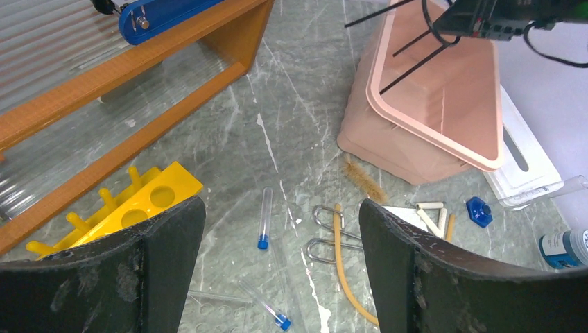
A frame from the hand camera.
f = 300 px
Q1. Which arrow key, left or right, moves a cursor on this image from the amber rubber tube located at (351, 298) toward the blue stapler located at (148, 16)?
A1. left

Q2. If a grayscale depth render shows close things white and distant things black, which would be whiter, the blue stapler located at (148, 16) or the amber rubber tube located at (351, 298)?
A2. the blue stapler

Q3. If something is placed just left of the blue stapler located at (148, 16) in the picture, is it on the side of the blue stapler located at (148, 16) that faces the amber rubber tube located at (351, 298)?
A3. no

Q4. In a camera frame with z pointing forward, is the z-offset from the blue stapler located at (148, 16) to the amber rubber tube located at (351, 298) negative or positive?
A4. positive

